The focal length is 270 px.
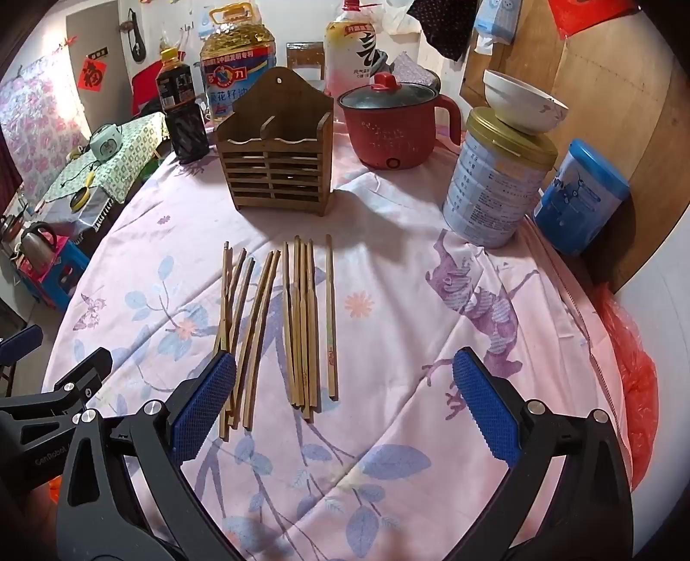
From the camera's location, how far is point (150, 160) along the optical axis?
1.397 m

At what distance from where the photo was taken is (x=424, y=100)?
1.079ft

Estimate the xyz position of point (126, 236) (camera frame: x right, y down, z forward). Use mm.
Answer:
(-376, -68, 336)

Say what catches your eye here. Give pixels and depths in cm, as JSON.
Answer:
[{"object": "single white bowl", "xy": [524, 102], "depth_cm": 19.2}, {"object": "flowered tablecloth", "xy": [388, 276], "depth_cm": 31.5}, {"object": "wooden holder", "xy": [278, 151], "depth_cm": 29.5}]

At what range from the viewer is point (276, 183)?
1.089 ft

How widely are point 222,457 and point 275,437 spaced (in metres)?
0.059

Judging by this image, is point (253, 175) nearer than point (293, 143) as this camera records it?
No

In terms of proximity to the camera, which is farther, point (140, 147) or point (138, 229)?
point (140, 147)

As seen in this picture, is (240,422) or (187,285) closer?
(240,422)

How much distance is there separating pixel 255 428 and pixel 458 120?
0.526 m

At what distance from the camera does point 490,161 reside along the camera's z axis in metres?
0.262

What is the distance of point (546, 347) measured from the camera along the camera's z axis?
9.13 inches

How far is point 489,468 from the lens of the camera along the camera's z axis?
183 millimetres

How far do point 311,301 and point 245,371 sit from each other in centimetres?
10.3

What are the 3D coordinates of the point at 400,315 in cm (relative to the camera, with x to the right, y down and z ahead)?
(6.0, 4.3, 28.5)

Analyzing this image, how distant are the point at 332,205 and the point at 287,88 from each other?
18.3 centimetres

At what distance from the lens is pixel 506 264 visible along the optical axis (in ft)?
1.063

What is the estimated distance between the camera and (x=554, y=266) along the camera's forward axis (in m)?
0.317
